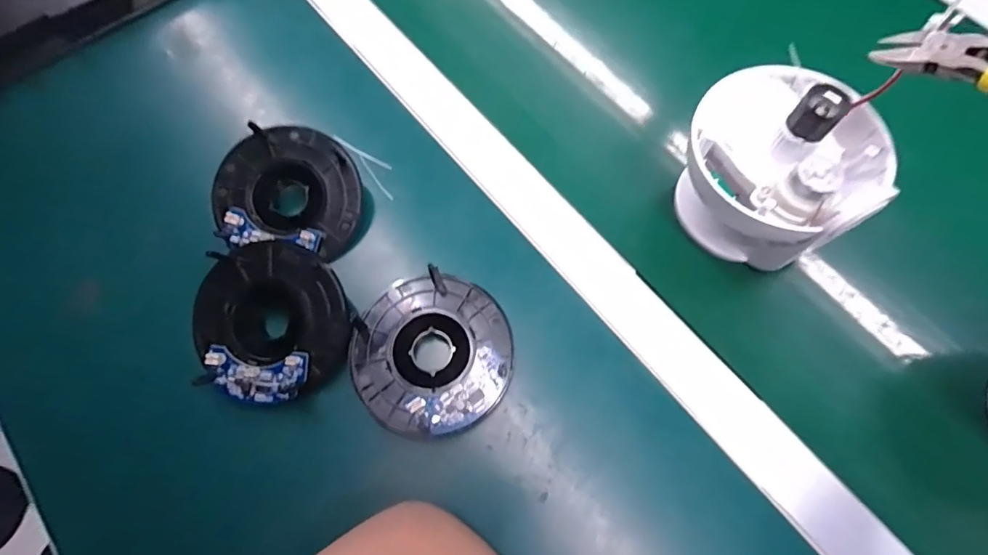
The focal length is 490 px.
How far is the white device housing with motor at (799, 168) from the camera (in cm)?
32.2
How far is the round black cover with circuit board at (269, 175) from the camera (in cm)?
34.6
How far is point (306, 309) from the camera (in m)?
0.303
